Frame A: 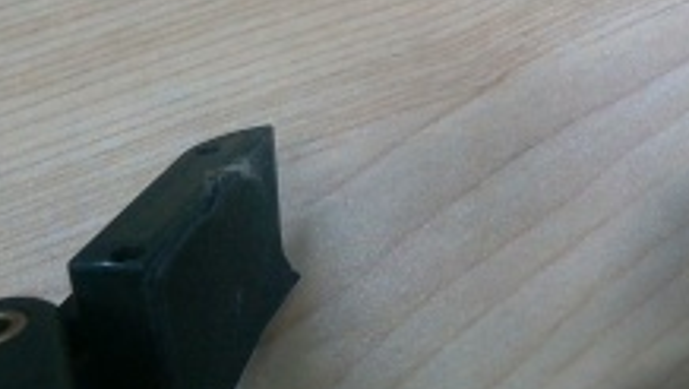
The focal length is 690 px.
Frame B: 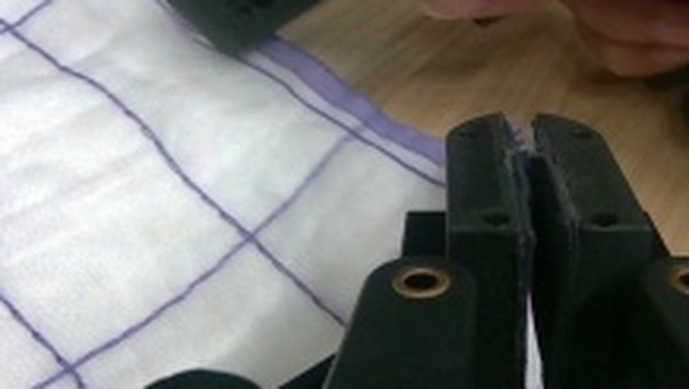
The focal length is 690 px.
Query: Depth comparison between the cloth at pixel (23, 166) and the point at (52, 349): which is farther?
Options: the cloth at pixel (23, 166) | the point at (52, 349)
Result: the cloth at pixel (23, 166)
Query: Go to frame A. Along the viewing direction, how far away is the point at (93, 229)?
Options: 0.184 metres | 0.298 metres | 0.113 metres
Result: 0.113 metres
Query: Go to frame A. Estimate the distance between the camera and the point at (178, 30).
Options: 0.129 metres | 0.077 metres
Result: 0.129 metres
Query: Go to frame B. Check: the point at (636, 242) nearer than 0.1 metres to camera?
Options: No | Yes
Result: Yes
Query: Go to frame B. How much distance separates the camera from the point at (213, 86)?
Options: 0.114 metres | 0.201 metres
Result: 0.201 metres
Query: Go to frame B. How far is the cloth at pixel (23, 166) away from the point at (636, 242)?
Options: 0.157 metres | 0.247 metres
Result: 0.157 metres
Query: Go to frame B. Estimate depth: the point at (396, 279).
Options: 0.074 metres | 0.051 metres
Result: 0.074 metres
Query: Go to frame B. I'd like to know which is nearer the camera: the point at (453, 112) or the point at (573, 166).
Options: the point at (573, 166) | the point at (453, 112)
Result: the point at (573, 166)
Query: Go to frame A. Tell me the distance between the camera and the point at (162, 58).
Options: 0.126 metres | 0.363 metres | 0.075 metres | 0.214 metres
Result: 0.126 metres
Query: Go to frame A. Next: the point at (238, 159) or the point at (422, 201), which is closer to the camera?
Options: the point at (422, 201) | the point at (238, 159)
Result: the point at (238, 159)
